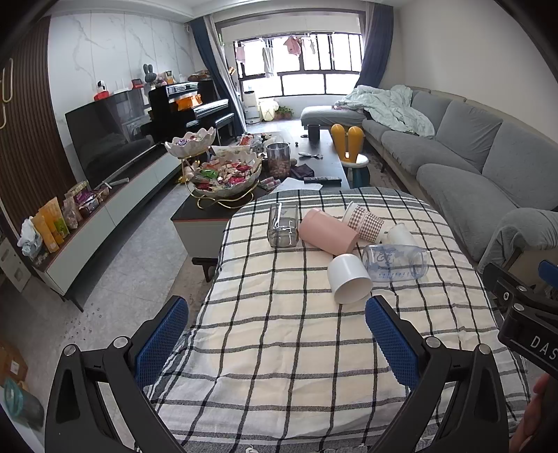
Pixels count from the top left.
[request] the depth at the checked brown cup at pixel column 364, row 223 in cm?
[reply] Its depth is about 41.9 cm.
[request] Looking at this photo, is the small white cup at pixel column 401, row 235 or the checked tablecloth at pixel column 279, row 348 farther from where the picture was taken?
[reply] The small white cup is the more distant one.
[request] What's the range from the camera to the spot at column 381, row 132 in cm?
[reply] It's about 160.4 cm away.
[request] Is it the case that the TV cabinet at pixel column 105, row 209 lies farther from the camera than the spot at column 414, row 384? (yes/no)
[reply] yes
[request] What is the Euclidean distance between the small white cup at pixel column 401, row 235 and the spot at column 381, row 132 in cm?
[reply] 167.8 cm
